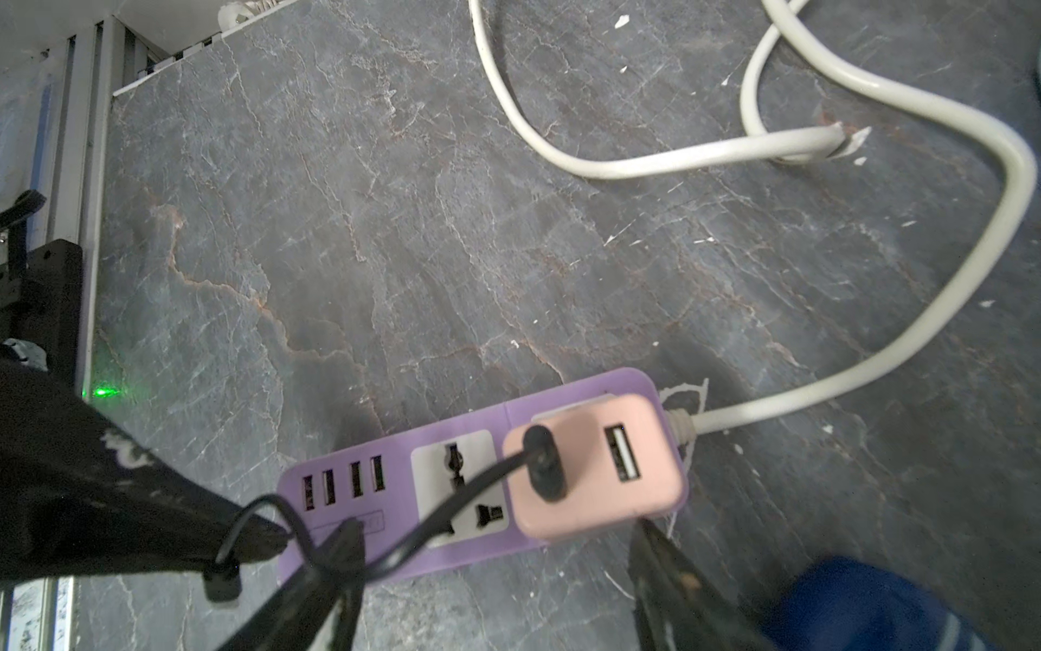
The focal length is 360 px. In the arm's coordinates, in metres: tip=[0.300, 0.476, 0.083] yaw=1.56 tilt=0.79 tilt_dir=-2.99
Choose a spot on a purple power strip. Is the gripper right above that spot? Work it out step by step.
Purple power strip: at (388, 511)
Going straight down, the gripper lands at: (528, 501)
Gap right in the image ≈ -0.046 m
Gap up in the image ≈ 0.001 m
Image right, in the arm's axes = (cos(yaw), sin(yaw)) = (cos(1.56), sin(1.56)) = (0.011, 1.000)
Image up, in the arm's axes = (-sin(yaw), cos(yaw)) = (-1.000, 0.011)
Move = gap right × image right + gap up × image up = -0.046 × (0.011, 1.000) + 0.001 × (-1.000, 0.011) = (-0.002, -0.046) m
Goal = tip + move = (0.300, 0.476) + (-0.002, -0.046) = (0.298, 0.430) m
Distance to move = √((-0.002)² + (-0.046)²) = 0.046 m
Lined up (within 0.02 m)? 0.046 ≥ 0.02, so no
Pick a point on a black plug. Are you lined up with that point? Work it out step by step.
Black plug: at (547, 478)
Going straight down, the gripper lands at: (528, 501)
Gap right in the image ≈ 0.012 m
Gap up in the image ≈ 0.014 m
Image right, in the arm's axes = (cos(yaw), sin(yaw)) = (cos(1.56), sin(1.56)) = (0.011, 1.000)
Image up, in the arm's axes = (-sin(yaw), cos(yaw)) = (-1.000, 0.011)
Move = gap right × image right + gap up × image up = 0.012 × (0.011, 1.000) + 0.014 × (-1.000, 0.011) = (-0.014, 0.012) m
Goal = tip + move = (0.300, 0.476) + (-0.014, 0.012) = (0.286, 0.488) m
Distance to move = √((-0.014)² + 0.012²) = 0.018 m
Lined up (within 0.02 m)? 0.018 < 0.02, so yes
